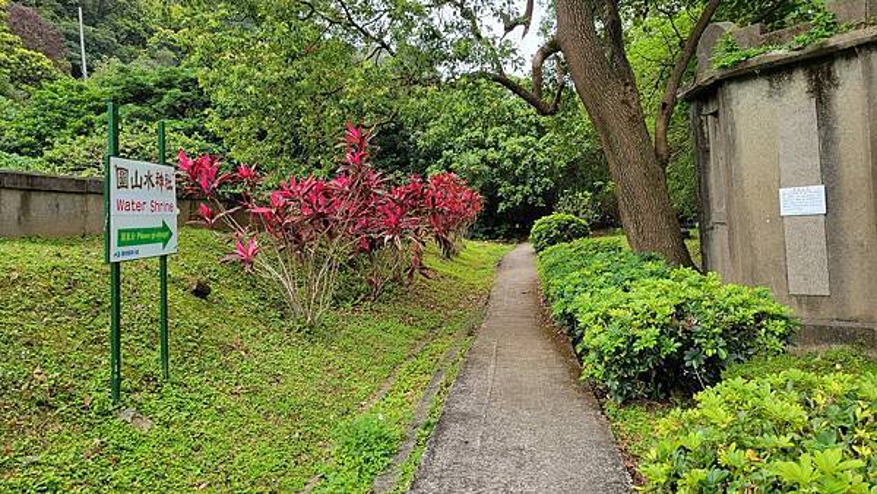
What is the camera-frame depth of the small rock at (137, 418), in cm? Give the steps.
Edge pixels: (120, 410), (152, 428)
Actual size across the view: about 19.4 cm
Size in the image = sqrt((152 - 120)^2 + (428 - 410)^2) = 37 px
Focal length: about 590 px
Distance from the camera = focal length * actual size / size in the image = 590 * 19.4 / 37 = 309.4 cm
